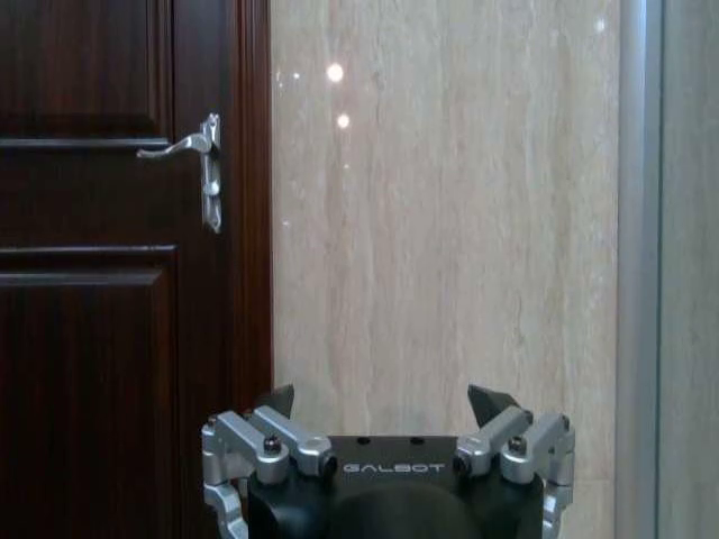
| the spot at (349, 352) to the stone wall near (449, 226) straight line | 20cm |
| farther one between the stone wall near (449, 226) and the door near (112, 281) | the door |
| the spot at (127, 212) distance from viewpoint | 61cm |
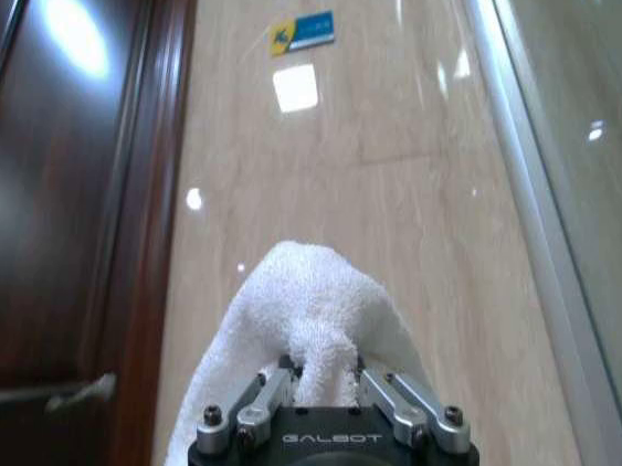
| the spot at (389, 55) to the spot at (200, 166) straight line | 37cm |
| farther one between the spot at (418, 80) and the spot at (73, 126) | the spot at (73, 126) |
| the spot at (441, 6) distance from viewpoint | 68cm |
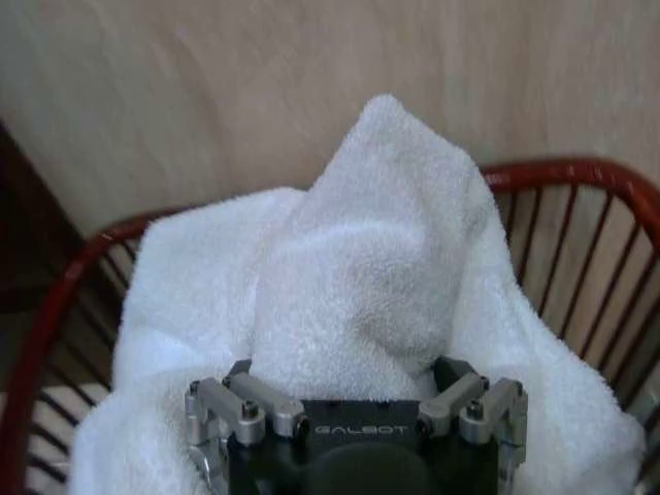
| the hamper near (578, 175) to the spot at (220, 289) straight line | 24cm |
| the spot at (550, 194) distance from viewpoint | 24cm |
